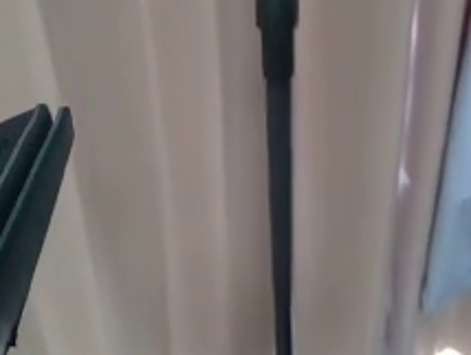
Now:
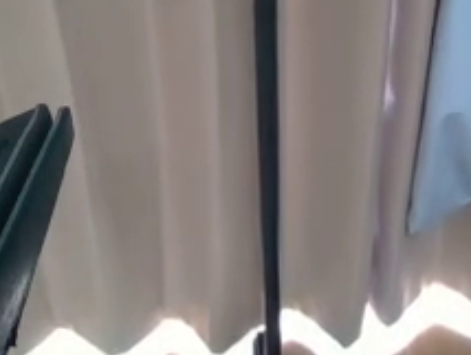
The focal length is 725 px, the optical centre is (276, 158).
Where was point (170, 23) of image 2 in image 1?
[178, 108]
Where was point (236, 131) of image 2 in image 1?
[246, 211]
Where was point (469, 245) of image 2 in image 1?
out of view
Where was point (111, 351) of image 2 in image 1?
out of view
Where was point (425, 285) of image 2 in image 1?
[439, 352]
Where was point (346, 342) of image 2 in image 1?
out of view
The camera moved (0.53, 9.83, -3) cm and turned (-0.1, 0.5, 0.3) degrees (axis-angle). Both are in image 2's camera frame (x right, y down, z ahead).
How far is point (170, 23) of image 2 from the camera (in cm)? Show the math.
Match in image 1: (178, 108)
Lens distortion: small
Corrected for the turn = (178, 108) rotated by (0.1, -0.5, -0.3) degrees = (171, 107)
Parallax in y = 107 - 23 = 84 px
Pixels from centre = 107 - 158 = -51 px
Depth = (focal length × move down - pixels from centre × move ahead) / parallax = (725 × 9.83 - (-51) × (-3)) / 84 = (7126.75 - 153) / 84 = 6973.75 / 84 = 83.0 cm
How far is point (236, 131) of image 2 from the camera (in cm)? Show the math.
Match in image 1: (246, 211)
Lens distortion: small
Corrected for the turn = (246, 211) rotated by (0.1, -0.5, -0.3) degrees = (240, 210)
Parallax in y = 210 - 131 = 79 px
Pixels from centre = 210 - 158 = 52 px
Depth = (focal length × move down - pixels from centre × move ahead) / parallax = (725 × 9.83 - 52 × (-3)) / 79 = (7126.75 - (-156)) / 79 = 7282.75 / 79 = 92.2 cm
